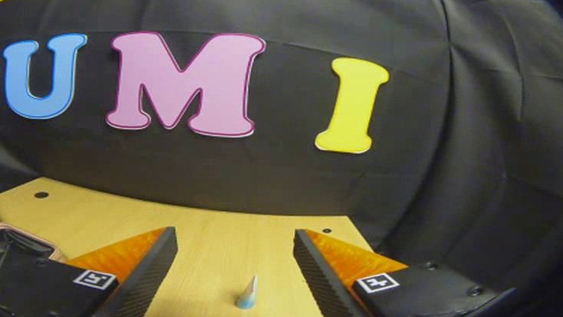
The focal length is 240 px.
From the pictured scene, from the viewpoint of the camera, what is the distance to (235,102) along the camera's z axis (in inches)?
20.76

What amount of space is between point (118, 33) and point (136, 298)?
2.046 feet

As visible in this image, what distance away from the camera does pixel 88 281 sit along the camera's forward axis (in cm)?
5.0

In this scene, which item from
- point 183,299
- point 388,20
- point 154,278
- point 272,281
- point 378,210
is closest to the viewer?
point 154,278

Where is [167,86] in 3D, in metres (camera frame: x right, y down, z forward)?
(-0.259, -0.191, 0.472)

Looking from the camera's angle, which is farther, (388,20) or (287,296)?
(388,20)

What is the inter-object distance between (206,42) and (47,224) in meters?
0.705

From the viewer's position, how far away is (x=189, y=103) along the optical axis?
50.4cm

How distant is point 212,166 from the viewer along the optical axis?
58.7 cm

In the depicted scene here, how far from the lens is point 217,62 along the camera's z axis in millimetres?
478

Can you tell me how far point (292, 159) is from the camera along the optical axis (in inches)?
24.48

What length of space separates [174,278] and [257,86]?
0.509m

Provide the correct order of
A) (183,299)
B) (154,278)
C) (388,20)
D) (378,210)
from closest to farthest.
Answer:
(154,278) < (183,299) < (388,20) < (378,210)

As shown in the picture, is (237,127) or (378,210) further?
(378,210)

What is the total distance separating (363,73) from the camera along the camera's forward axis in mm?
566

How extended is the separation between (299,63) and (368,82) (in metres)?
0.209

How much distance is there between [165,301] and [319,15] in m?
0.785

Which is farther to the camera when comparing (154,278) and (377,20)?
(377,20)

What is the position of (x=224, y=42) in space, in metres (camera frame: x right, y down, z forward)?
(-0.118, -0.305, 0.462)

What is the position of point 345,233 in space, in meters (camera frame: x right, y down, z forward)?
(0.204, 0.253, 0.653)

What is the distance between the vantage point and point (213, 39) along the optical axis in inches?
17.88

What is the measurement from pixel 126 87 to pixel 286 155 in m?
0.456

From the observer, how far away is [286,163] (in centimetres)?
62.4
